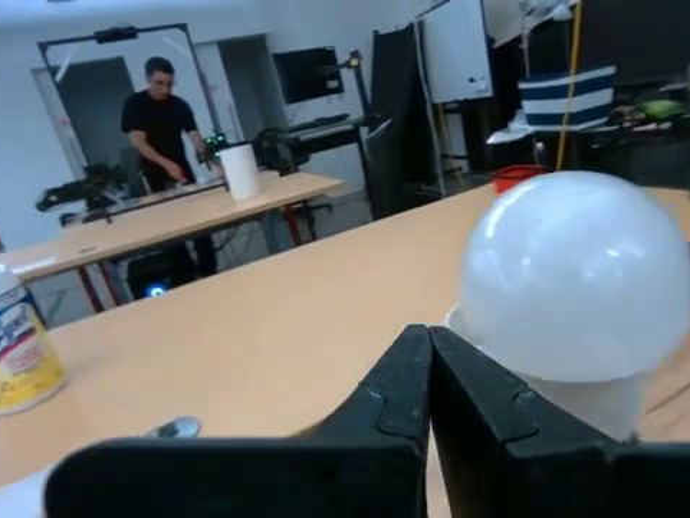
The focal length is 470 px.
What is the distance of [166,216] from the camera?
2.325 metres

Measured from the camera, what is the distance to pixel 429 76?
3.641 meters

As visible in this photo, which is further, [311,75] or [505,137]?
[311,75]

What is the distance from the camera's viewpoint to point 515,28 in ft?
10.695

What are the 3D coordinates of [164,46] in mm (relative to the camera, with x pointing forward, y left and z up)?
(3788, 1430, 1686)

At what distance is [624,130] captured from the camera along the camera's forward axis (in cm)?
182.0

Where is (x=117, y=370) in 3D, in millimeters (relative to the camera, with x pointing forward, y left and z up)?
(784, 374, -184)

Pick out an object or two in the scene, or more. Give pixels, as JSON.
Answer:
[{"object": "bulb", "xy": [578, 281]}]

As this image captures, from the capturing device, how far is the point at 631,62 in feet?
9.151

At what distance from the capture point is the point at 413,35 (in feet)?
11.330

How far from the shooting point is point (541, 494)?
4.4 centimetres

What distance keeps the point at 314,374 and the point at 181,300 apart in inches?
21.18

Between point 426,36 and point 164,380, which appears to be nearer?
point 164,380

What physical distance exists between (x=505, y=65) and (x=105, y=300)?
310.7 centimetres

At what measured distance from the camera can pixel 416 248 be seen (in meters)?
1.020

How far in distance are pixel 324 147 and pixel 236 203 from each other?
4.029ft

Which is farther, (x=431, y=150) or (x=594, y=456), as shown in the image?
(x=431, y=150)

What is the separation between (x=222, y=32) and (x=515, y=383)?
4.651m
